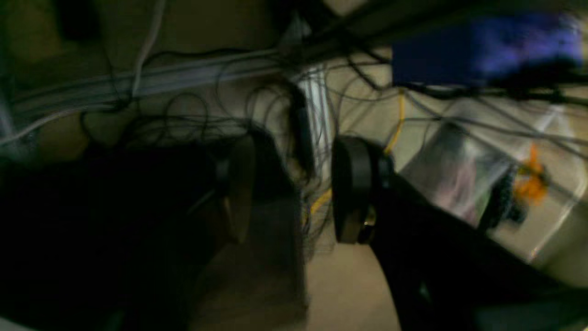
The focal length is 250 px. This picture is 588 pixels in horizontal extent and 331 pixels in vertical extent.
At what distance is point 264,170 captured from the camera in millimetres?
437

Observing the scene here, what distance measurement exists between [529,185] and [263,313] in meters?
1.12

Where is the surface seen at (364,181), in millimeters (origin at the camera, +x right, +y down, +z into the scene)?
(22, 5, 84)

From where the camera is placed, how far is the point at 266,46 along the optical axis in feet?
2.21

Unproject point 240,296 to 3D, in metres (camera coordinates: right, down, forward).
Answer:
(-0.090, 0.198, 0.384)

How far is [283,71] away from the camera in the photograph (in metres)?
0.70

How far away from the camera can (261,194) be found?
360 mm

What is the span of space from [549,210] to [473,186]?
540mm

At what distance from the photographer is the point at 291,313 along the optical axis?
41.7 centimetres

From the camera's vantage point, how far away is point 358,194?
0.277 feet

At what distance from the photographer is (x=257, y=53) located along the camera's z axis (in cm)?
67.4

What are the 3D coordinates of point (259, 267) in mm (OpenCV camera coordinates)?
(-59, 148, 372)

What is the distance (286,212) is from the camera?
35.4 centimetres

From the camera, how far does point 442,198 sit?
0.81 metres
